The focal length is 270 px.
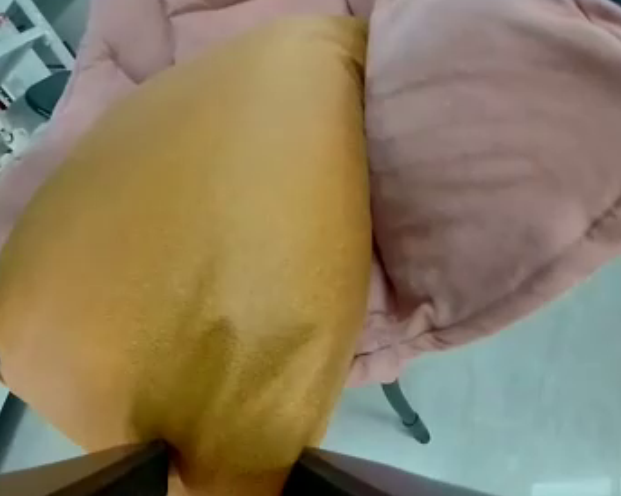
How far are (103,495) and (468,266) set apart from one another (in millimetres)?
143

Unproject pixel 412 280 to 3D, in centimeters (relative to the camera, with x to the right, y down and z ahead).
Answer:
(5.1, 1.5, 14.0)

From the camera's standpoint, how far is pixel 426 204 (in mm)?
124

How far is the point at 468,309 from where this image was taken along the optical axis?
11.3 cm

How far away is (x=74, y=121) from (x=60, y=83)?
818 mm

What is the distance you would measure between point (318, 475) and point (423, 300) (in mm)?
95

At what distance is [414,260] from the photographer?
0.137 meters

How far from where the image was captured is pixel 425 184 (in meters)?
0.122

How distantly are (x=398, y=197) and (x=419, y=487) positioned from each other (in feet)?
0.387

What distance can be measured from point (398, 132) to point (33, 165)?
43.6 centimetres

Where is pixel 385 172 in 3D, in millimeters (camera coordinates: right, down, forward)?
(38, -38, 142)

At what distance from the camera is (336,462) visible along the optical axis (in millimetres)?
75

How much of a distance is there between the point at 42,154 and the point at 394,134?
1.441ft

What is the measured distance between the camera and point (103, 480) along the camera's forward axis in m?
0.038

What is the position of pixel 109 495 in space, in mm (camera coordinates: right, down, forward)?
(-46, 60, 36)

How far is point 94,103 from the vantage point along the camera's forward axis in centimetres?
35.0

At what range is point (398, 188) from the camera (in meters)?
0.137

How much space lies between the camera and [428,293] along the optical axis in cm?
13.1
